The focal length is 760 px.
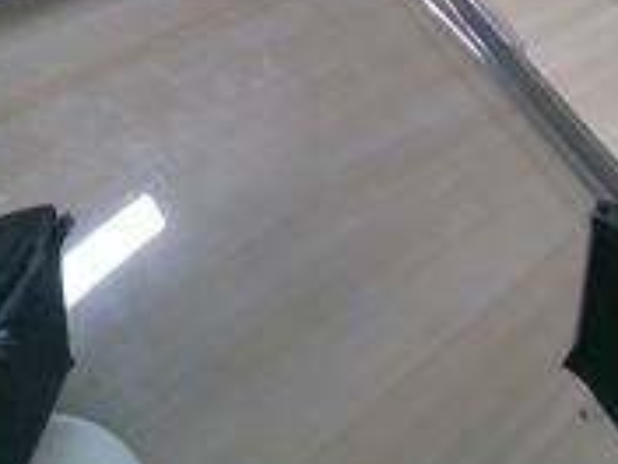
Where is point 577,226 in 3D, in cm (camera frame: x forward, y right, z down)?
(18.1, 6.1, -0.1)

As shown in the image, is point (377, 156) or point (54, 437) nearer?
point (54, 437)

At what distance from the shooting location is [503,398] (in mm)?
154

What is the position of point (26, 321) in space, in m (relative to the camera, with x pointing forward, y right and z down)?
(0.079, -0.030, 0.010)

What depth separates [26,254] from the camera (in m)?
0.08

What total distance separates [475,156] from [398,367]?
5.6cm

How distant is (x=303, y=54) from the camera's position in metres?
0.17

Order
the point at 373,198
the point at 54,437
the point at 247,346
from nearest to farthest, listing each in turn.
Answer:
the point at 54,437 → the point at 247,346 → the point at 373,198

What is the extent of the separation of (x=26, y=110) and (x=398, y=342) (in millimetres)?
84

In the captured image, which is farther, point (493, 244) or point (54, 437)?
point (493, 244)

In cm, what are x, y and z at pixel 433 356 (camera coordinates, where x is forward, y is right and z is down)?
(15.2, 2.4, 2.4)

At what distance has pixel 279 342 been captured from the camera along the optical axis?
14.0 cm

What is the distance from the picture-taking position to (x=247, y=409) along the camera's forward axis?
133mm

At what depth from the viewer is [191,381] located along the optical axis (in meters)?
0.13

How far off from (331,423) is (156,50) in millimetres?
82

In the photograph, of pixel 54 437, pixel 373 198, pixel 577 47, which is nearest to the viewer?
pixel 54 437

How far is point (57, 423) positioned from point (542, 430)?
0.09 meters

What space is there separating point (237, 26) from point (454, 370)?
0.09 m

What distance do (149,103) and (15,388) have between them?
0.08 meters

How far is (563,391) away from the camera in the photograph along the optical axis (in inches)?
6.30

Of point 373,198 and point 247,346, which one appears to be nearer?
point 247,346

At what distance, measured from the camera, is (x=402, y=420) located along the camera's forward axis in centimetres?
14.4

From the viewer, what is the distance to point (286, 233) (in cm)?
15.0
